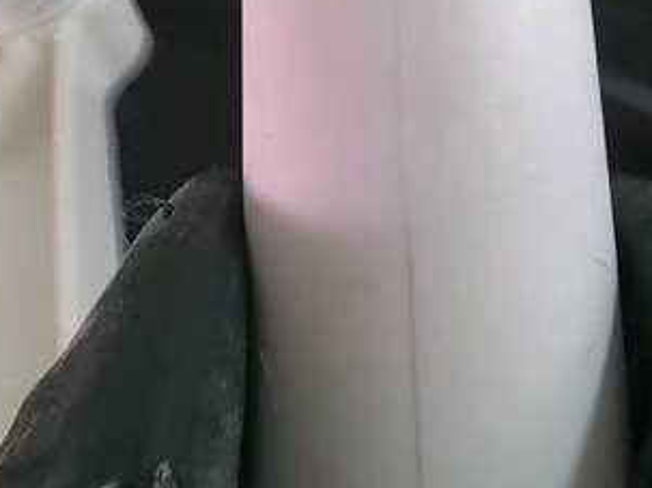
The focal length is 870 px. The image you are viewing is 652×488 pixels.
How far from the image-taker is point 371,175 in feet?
0.238

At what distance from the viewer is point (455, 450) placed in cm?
6.9

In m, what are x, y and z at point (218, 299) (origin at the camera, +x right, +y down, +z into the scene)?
(-0.009, 0.004, 0.071)

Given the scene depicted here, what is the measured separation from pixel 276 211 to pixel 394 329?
16 millimetres

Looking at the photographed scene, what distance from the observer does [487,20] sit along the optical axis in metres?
0.074

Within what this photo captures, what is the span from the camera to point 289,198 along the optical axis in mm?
76

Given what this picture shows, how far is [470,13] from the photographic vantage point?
74mm

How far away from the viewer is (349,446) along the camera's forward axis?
71 millimetres

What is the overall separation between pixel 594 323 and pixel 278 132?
32 millimetres

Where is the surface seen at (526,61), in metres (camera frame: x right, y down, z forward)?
(0.018, -0.016, 0.074)

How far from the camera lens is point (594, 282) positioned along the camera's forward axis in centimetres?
7.3

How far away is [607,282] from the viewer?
0.244ft

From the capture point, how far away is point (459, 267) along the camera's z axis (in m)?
0.070

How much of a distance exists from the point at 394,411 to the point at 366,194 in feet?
0.057

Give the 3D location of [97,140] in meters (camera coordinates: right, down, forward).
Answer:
(-0.069, -0.032, 0.262)

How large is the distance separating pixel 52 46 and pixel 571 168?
9.39 inches
